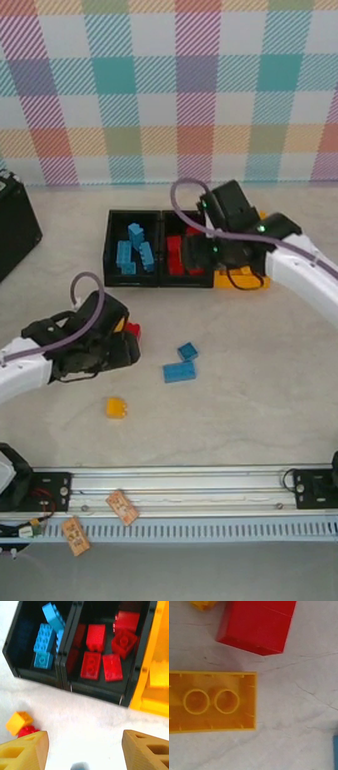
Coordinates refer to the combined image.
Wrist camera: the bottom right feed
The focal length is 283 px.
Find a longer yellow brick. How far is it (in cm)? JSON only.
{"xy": [211, 700], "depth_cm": 14.9}
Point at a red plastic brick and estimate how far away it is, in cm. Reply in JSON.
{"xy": [261, 607], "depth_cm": 14.1}
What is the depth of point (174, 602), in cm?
15.9
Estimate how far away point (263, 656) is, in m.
0.177
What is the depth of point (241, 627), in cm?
13.9
